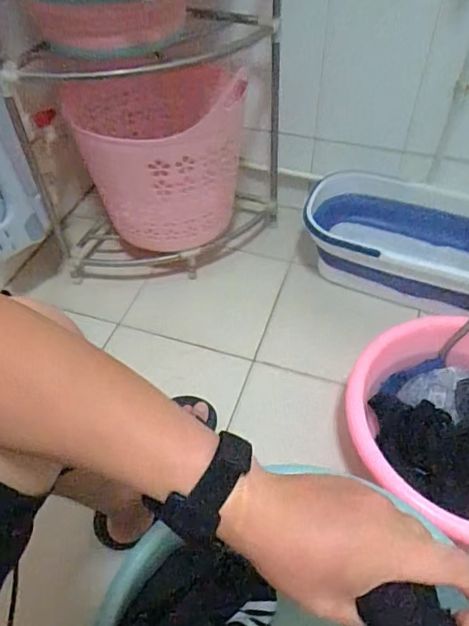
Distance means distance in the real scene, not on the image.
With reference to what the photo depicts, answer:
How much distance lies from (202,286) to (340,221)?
348mm

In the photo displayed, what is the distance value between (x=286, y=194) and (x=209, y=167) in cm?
36.1

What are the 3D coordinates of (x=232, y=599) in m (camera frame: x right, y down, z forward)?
(-0.002, 0.332, 0.561)

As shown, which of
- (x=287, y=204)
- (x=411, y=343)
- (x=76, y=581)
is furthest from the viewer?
(x=287, y=204)

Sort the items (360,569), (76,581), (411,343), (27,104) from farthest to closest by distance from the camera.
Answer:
(27,104)
(411,343)
(76,581)
(360,569)

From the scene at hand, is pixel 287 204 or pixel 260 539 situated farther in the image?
pixel 287 204

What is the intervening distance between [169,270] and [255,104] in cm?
40.4

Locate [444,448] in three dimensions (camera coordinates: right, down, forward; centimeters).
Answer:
(33.7, 21.7, 78.0)

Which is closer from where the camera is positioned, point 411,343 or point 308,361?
point 411,343

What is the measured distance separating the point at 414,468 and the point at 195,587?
1.313 ft

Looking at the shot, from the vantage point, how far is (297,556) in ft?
0.958

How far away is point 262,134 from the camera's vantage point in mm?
1133

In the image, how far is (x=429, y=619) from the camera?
0.287 meters

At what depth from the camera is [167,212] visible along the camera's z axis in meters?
0.973

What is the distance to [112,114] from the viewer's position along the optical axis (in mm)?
1141

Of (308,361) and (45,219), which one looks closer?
(45,219)

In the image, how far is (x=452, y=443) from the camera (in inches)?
30.82

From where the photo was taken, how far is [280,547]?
0.960 feet

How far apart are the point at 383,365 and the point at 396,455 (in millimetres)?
156

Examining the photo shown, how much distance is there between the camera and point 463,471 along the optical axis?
0.756 meters

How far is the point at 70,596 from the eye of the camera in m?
0.705

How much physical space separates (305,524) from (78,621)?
564 mm

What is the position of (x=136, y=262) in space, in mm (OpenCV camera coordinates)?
(-214, -111, 1070)
